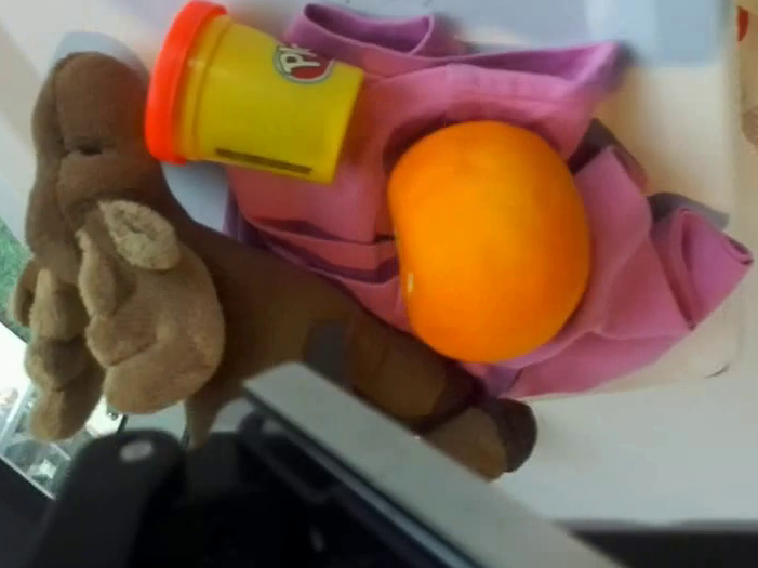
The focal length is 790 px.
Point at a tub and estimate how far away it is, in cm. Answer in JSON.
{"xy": [266, 100], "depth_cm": 23.0}
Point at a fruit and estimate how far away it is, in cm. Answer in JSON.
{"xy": [488, 243], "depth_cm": 22.3}
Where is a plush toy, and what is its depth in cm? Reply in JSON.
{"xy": [286, 307], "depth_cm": 26.3}
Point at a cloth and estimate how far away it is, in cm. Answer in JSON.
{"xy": [476, 88], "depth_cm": 24.6}
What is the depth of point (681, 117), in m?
0.267
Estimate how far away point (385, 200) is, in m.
0.264
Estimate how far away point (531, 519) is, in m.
0.085
